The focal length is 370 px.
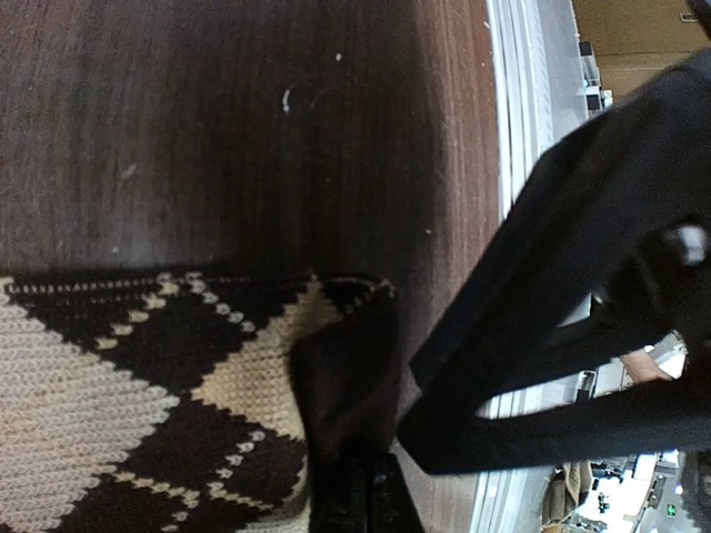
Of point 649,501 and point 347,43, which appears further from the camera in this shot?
point 649,501

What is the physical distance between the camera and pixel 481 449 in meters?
0.066

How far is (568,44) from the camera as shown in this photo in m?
0.404

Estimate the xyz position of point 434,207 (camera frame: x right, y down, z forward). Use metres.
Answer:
(0.024, -0.025, 0.127)

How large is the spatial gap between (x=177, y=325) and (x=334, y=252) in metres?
0.043

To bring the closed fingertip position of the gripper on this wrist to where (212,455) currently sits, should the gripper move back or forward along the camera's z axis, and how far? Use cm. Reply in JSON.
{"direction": "back", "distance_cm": 2.7}

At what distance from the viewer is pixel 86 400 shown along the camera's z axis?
0.154ft

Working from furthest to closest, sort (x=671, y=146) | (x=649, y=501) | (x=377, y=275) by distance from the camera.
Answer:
(x=649, y=501)
(x=377, y=275)
(x=671, y=146)

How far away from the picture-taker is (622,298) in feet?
0.293

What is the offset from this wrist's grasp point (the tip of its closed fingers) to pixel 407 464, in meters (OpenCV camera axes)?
(0.015, 0.017, 0.034)

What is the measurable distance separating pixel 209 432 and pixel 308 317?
34mm

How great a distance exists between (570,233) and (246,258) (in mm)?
58

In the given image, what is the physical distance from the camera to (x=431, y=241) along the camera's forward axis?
12.7cm

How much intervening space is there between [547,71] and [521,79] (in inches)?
3.64

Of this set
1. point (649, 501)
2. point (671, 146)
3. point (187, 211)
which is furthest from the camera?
point (649, 501)

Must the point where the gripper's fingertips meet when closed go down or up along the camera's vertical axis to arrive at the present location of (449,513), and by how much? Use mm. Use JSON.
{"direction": "down", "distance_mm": 74}

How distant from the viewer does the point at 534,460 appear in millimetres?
62

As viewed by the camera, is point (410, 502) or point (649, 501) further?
point (649, 501)

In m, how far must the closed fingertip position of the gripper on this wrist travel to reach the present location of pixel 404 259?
0.064

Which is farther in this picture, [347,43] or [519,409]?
[519,409]

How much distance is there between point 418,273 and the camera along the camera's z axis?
0.398 feet

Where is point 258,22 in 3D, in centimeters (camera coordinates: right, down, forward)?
(-2.3, -5.5, 6.6)

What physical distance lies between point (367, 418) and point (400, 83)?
100 mm

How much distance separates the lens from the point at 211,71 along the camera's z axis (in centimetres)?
6.0

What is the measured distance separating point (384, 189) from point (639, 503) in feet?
13.228

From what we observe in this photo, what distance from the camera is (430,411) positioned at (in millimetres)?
67

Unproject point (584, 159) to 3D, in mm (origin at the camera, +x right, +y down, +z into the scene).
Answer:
(32, -17, 46)
